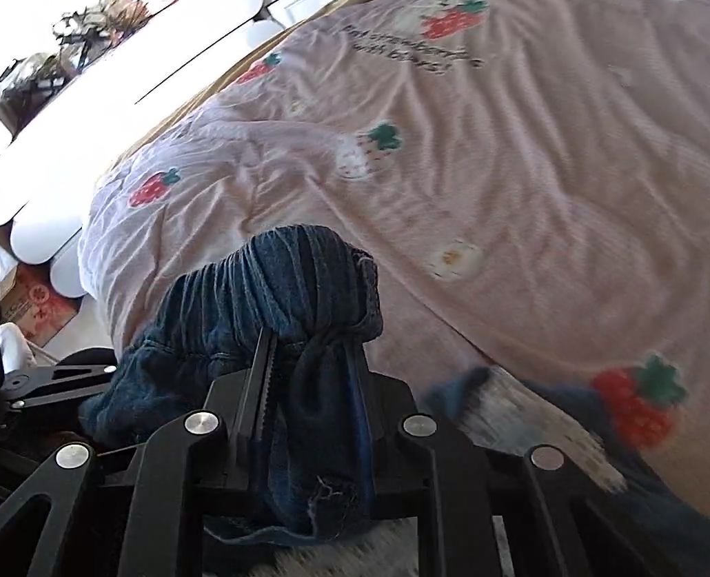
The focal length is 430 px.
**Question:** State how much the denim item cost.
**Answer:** Can't tell from the photo.

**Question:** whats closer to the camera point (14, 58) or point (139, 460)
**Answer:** Pretty sure it's point (139, 460).

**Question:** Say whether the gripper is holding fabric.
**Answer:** Yes, it is.

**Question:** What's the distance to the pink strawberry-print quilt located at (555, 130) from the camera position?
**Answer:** The pink strawberry-print quilt located at (555, 130) sits about 29.9 centimetres away.

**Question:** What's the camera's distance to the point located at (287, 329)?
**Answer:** Maybe 11.3 centimetres.

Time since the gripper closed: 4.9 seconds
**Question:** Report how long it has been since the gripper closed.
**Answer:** It has been 4.9 seconds since the gripper closed.

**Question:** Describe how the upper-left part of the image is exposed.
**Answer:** Bright and overexposed.

